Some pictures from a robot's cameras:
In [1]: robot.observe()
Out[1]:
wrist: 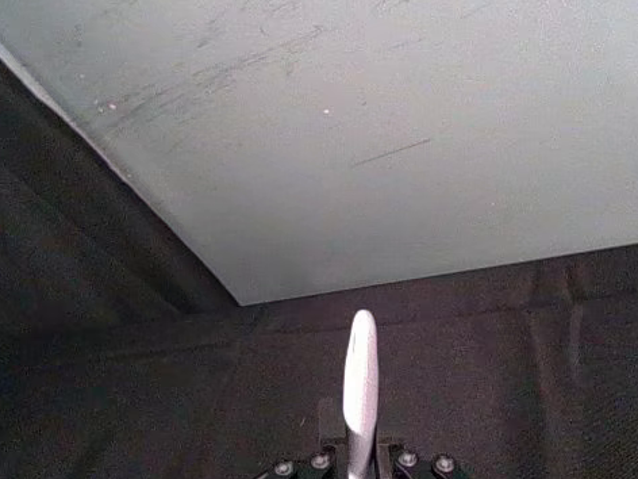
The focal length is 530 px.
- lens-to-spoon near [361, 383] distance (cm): 15
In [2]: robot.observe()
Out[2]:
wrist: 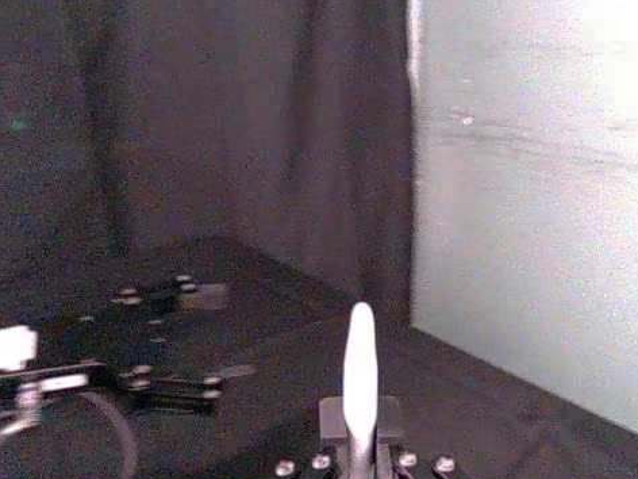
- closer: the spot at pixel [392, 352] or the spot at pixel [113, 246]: spot at pixel [392, 352]
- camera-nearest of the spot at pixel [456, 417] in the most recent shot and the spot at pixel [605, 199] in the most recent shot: spot at pixel [456, 417] in the most recent shot
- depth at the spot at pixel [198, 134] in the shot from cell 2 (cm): 81
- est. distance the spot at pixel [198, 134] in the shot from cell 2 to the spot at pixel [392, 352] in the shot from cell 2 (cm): 46
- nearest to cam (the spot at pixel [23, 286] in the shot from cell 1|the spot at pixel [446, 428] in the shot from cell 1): spot at pixel [446, 428] in the shot from cell 1
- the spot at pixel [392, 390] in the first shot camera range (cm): 37
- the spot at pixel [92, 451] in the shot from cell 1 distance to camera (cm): 50
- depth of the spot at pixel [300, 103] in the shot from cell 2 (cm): 84
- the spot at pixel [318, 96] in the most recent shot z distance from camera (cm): 84
